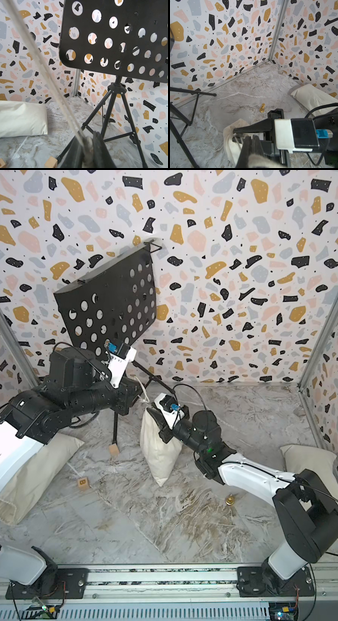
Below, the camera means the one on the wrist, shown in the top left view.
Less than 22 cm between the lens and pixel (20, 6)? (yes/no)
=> No
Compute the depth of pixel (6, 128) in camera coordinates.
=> Around 37 cm
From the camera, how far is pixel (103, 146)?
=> Around 7 cm
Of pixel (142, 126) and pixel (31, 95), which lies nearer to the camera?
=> Pixel (142, 126)
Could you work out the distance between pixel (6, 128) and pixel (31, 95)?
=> Around 28 cm
